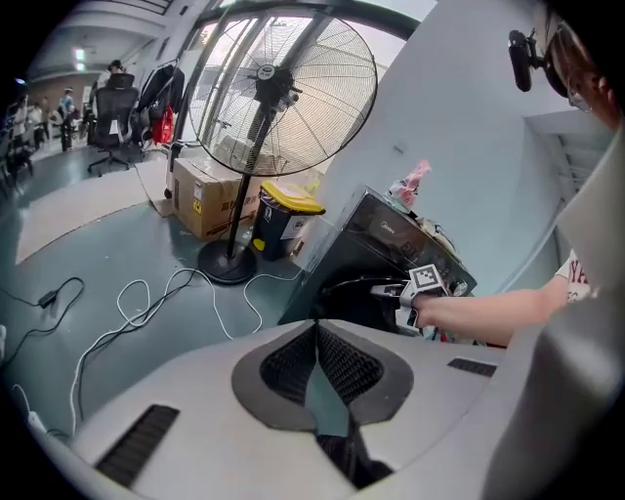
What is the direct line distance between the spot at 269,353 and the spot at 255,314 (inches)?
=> Roughly 34.1 inches.
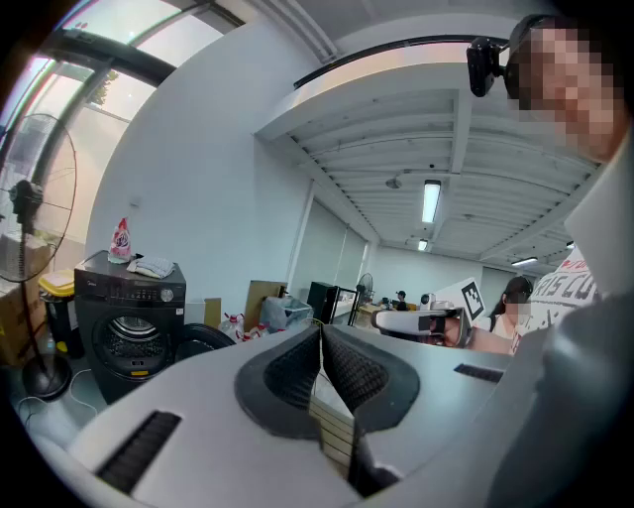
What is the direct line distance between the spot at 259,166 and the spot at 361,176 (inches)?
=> Roughly 62.3 inches.
